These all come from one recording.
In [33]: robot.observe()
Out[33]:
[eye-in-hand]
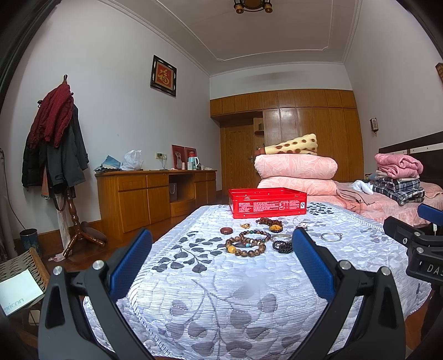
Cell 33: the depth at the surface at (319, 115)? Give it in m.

3.13

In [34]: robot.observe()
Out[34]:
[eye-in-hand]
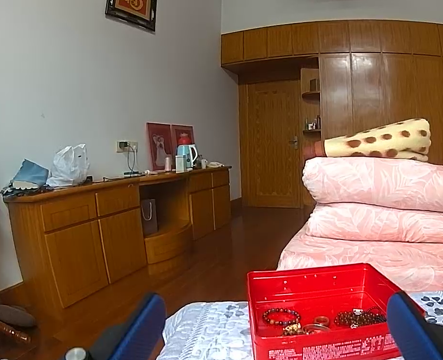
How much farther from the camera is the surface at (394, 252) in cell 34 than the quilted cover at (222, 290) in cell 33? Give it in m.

0.69

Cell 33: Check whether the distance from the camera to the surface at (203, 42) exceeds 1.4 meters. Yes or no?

yes

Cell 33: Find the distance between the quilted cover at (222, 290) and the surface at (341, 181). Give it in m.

3.85

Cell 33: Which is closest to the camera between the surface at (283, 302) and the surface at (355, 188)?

surface at (283, 302)

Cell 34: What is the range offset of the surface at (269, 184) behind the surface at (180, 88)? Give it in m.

1.12

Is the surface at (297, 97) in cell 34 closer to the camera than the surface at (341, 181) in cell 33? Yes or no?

no

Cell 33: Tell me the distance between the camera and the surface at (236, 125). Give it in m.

4.45

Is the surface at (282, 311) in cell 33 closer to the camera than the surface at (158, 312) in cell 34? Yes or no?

no

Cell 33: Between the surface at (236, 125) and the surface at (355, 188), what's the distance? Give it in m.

3.83

